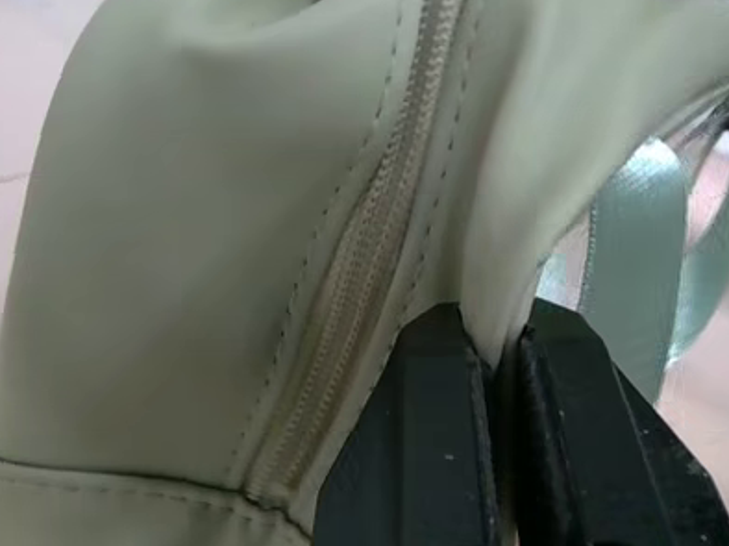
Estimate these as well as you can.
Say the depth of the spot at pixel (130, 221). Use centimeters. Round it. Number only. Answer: 10
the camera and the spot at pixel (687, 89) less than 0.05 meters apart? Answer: Nope.
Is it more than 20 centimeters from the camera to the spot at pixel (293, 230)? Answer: Nope.
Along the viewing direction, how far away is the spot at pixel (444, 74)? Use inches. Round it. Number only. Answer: 4
